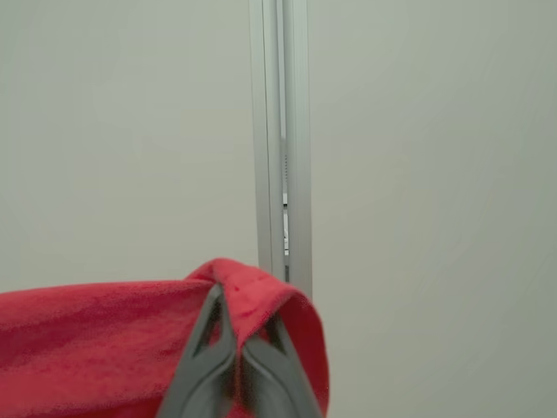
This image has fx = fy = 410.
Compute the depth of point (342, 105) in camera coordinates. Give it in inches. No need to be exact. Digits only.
22

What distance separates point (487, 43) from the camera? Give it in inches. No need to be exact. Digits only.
21

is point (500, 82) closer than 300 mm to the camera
No.

